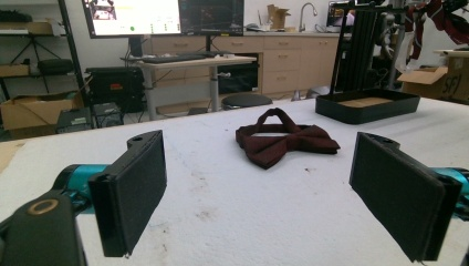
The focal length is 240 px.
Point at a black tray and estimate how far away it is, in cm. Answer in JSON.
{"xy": [399, 103], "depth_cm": 43.7}
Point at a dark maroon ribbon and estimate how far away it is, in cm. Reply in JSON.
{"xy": [308, 139], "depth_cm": 30.2}
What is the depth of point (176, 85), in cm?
193.0
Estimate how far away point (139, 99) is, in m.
2.562
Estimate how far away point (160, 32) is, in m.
1.646
